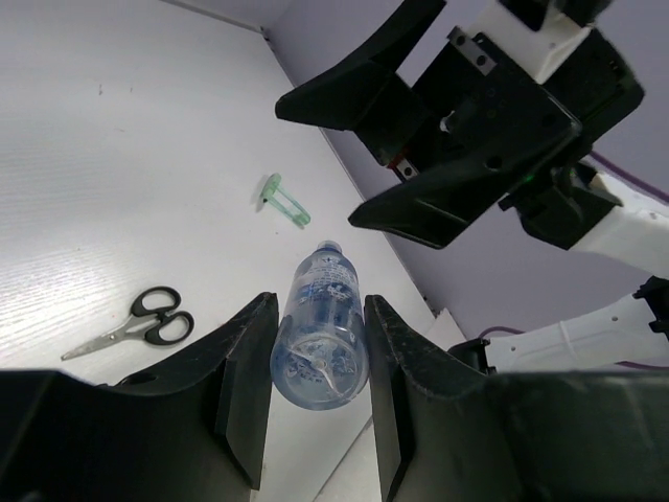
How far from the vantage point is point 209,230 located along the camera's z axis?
0.482m

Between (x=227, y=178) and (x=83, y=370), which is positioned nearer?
(x=83, y=370)

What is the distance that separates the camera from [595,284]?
0.725 meters

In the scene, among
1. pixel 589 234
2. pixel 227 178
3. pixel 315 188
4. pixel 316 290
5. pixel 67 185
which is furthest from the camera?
pixel 315 188

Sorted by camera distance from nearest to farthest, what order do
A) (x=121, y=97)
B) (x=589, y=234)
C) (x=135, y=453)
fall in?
(x=135, y=453) → (x=589, y=234) → (x=121, y=97)

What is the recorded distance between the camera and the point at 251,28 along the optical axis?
0.838 meters

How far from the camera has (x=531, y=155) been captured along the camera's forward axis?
8.07 inches

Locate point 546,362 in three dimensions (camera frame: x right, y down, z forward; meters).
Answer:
(0.255, 0.128, 0.495)

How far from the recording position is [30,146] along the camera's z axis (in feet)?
1.204

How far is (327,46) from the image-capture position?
85.3 cm

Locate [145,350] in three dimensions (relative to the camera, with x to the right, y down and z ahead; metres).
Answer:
(-0.170, 0.083, 0.360)

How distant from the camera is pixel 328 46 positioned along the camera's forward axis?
852 millimetres

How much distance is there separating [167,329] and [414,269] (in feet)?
1.960

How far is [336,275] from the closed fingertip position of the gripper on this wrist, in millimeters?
17

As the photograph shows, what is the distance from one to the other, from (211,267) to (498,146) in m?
0.341

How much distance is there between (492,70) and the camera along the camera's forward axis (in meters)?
0.232

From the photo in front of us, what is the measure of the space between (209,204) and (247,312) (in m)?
0.410

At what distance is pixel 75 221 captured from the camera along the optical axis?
366mm

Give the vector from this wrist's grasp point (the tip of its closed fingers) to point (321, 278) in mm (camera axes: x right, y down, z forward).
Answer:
(0, -8, 12)

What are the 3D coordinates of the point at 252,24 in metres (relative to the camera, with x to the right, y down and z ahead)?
(-0.178, -0.488, 0.852)

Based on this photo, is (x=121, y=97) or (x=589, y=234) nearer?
(x=589, y=234)

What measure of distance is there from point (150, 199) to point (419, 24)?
12.91 inches

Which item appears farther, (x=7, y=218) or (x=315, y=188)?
(x=315, y=188)

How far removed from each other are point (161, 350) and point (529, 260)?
26.07 inches

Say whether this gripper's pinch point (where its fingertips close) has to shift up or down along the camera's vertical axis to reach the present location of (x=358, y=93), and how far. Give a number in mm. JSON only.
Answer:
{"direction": "up", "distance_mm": 119}

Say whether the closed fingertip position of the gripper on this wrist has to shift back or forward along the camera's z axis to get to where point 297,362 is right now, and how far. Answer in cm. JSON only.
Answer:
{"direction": "back", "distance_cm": 2.7}

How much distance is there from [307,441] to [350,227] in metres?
0.396
